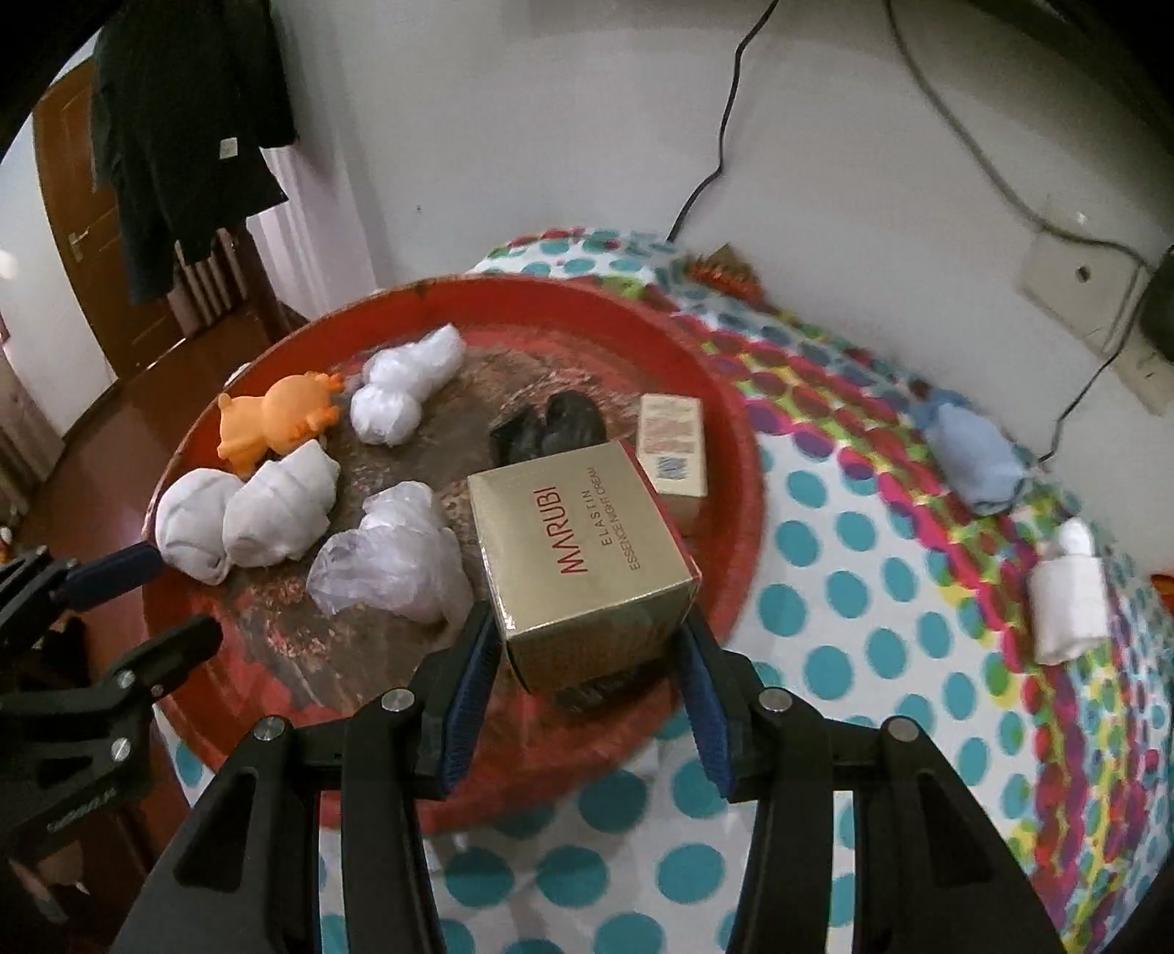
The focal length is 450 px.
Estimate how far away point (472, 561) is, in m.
0.193
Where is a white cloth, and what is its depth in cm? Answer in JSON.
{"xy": [279, 511], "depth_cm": 16.8}
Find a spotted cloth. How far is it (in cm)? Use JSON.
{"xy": [886, 601], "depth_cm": 17.6}
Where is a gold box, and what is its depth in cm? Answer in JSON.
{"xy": [588, 574], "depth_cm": 9.3}
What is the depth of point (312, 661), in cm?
16.0
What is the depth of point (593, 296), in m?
0.265
